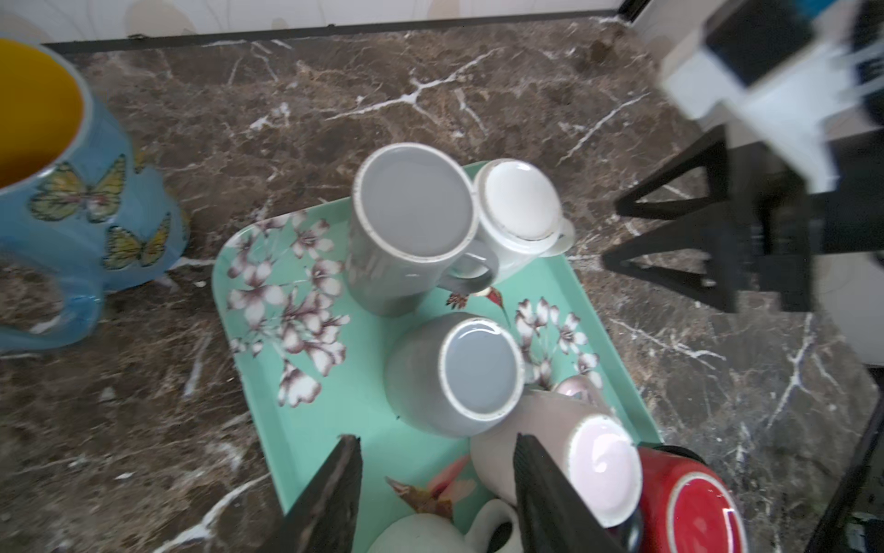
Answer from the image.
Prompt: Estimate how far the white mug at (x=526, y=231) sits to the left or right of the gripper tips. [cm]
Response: right 6.8

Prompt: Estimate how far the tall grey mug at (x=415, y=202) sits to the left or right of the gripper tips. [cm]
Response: left 1.3

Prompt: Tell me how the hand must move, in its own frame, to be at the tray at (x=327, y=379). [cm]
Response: left 8.6; down 8.7; forward 11.8

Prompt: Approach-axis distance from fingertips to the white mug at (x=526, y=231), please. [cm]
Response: 16.6

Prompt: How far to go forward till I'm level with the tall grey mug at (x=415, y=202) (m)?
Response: 0.117

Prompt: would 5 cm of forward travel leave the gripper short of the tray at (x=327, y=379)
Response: Yep

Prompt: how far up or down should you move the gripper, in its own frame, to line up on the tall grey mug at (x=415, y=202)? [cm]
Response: up 4.2

